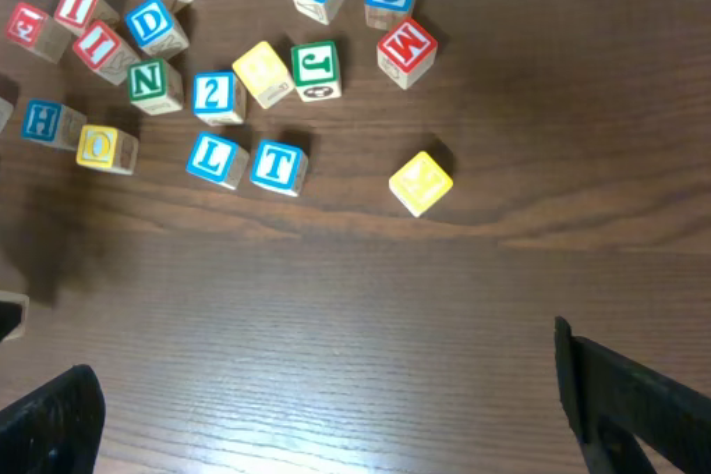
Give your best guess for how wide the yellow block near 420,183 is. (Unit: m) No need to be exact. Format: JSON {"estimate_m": 0.03}
